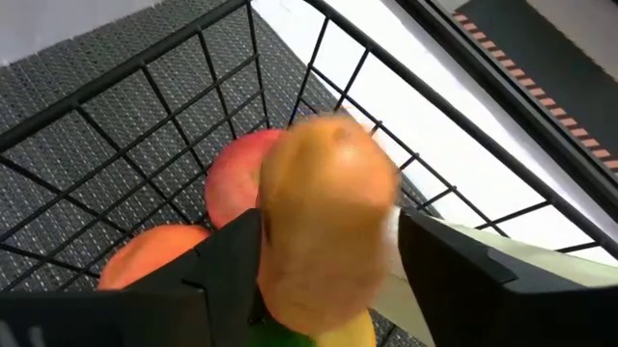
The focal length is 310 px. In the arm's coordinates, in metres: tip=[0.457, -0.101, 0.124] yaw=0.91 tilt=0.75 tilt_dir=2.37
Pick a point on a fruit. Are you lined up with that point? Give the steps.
Fruit: at (161, 244)
Where the gripper would land if lowered straight down: (338, 223)
Error right in the picture ≈ -0.080 m
Error up in the picture ≈ 0.000 m
Picture right, in the arm's axes = (cos(yaw), sin(yaw)) = (cos(0.91), sin(0.91)) = (0.614, 0.790)
Picture up, in the arm's axes = (-sin(yaw), cos(yaw)) = (-0.790, 0.614)
Move = error right × picture right + error up × picture up = -0.080 × (0.614, 0.790) + 0.000 × (-0.790, 0.614) = (-0.049, -0.063) m
Goal = tip + move = (0.457, -0.101) + (-0.049, -0.063) = (0.408, -0.164) m
Distance to move = √((-0.049)² + (-0.063)²) = 0.080 m
Lined up (within 0.02 m)? 0.080 ≥ 0.02, so no
